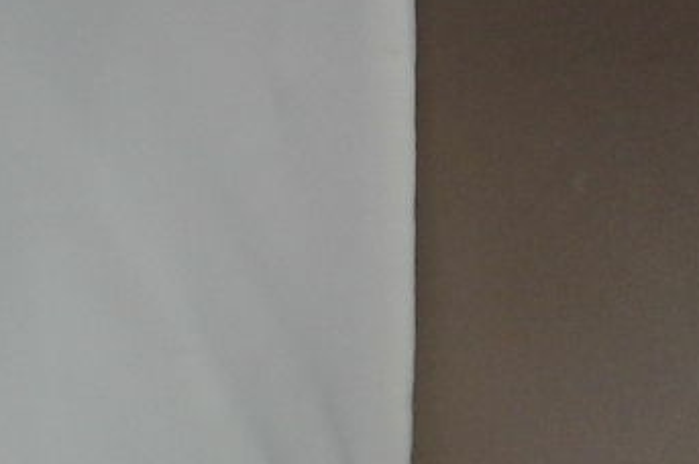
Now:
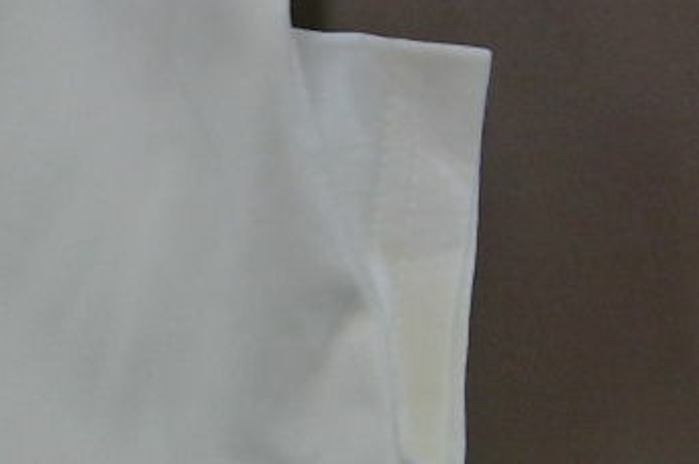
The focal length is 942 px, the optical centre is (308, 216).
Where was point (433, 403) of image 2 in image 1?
out of view
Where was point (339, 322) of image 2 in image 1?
out of view
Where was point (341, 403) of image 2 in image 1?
out of view
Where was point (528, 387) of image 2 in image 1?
out of view
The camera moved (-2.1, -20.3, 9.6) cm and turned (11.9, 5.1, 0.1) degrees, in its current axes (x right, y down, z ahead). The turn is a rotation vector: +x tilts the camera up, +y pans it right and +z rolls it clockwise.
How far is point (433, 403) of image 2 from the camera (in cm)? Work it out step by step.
In image 1: out of view, so can't triangulate
Depth by eye ≈ 19.0 cm
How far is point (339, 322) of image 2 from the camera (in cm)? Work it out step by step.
In image 1: out of view, so can't triangulate
Depth by eye ≈ 19.0 cm
